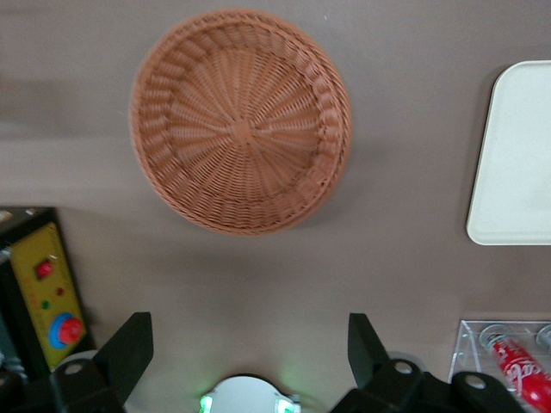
[request] Is the empty basket at column 242, row 121 located on the left relative to the gripper in this image? True or false?
[reply] True.
[request] State the up/down offset of the empty basket at column 242, row 121 from the gripper's pointing line in the gripper frame.
[reply] 4.9 inches up.
[request] Forward distance along the gripper's axis, fingertips to the empty basket at column 242, row 121?
[reply] 13.3 inches.
